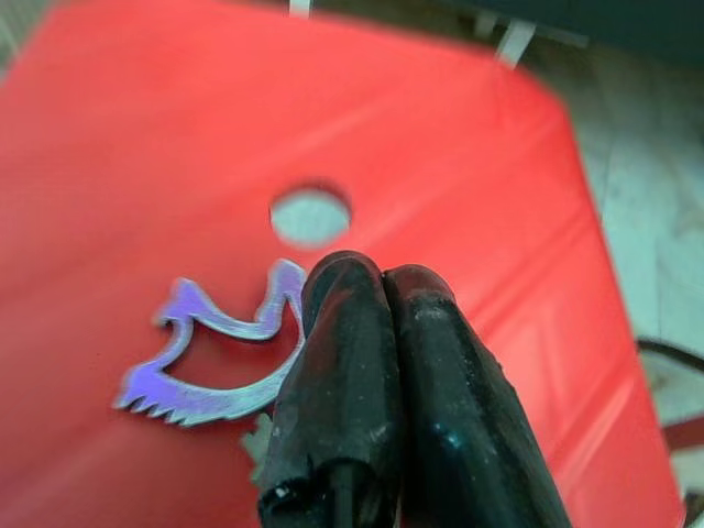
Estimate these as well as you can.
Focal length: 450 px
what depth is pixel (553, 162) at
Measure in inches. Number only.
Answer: 8.2
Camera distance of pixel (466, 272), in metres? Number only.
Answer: 0.168
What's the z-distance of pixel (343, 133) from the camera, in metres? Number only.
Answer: 0.191
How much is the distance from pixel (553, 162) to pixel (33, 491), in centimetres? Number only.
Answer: 22.6
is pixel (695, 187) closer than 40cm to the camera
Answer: no
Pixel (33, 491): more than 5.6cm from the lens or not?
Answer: yes
